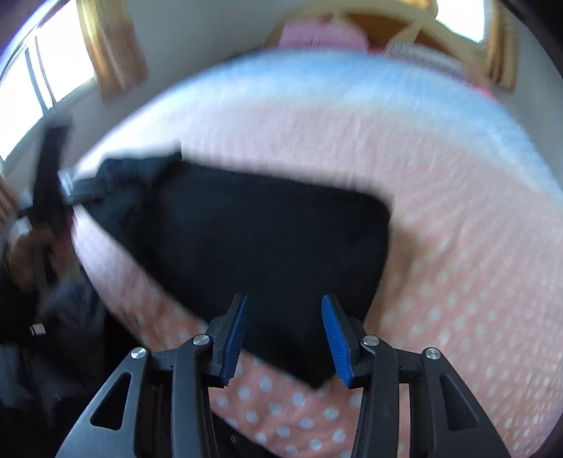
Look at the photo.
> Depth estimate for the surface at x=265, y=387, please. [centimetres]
13.0 cm
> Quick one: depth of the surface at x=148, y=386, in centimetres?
5.0 cm
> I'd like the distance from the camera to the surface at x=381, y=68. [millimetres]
647 mm
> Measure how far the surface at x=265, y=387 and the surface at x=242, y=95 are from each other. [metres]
0.608 m
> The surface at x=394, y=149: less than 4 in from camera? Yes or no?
No
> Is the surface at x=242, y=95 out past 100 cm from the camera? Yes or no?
No
